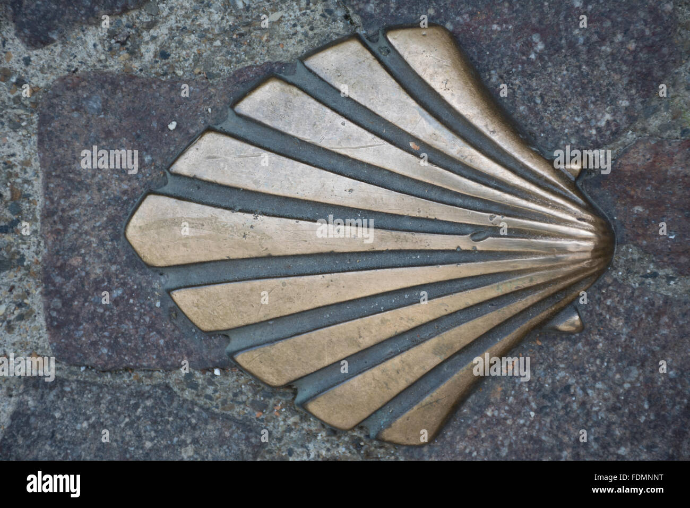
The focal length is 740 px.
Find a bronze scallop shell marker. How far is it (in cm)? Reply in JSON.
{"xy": [395, 238], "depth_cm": 21.4}
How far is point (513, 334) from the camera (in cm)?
21.8
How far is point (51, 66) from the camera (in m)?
0.224
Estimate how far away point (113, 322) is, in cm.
22.9
